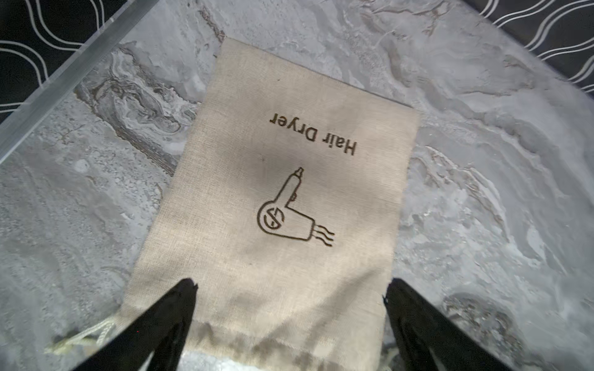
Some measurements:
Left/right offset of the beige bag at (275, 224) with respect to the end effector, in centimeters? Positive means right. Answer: -1.6
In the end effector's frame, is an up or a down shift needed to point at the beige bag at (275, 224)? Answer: down
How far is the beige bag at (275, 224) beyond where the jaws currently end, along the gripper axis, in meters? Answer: 0.088
